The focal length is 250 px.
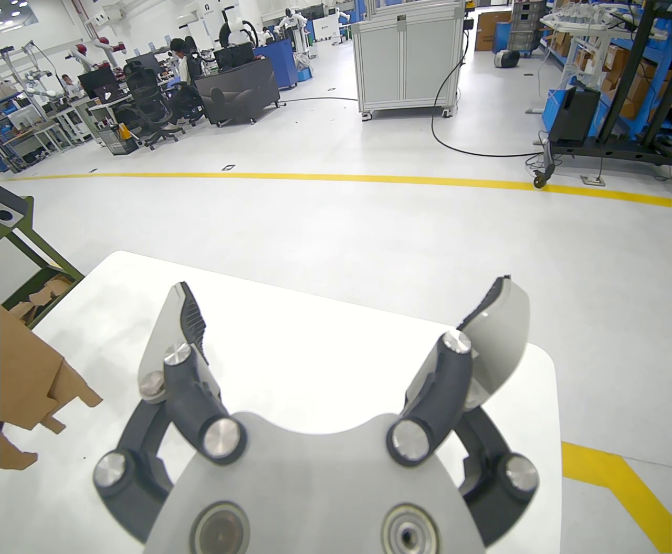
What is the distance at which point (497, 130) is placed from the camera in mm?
2088

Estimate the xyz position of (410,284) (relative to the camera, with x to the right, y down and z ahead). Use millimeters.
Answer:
(393, 94, 1170)

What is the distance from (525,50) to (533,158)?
3925 millimetres

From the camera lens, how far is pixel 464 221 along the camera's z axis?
1.384m

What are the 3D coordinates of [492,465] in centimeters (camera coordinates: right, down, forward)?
(4.7, 5.7, 6.5)

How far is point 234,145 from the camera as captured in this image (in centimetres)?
279.9

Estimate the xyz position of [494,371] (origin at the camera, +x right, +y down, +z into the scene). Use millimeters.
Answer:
(51, 32, 72)

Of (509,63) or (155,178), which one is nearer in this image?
(155,178)

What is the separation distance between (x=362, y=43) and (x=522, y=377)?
2.909 meters

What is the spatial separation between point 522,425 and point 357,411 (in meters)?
0.199

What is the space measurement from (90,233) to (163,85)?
206.1 centimetres

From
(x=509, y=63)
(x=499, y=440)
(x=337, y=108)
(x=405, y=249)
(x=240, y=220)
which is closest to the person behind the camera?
(x=499, y=440)

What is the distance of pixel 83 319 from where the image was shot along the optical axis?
0.525 m

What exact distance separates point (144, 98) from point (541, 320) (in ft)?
12.649

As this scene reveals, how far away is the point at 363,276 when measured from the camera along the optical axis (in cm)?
125.4

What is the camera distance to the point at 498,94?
107.27 inches

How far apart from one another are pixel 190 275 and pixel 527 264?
53.73 inches

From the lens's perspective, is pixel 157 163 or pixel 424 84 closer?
pixel 424 84

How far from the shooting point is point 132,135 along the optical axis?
2.938 meters

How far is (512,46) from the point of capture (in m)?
3.750

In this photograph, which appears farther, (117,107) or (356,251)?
(117,107)

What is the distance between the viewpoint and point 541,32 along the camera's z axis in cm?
360.7

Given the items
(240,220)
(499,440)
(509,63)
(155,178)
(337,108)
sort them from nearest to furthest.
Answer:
1. (499,440)
2. (240,220)
3. (155,178)
4. (337,108)
5. (509,63)
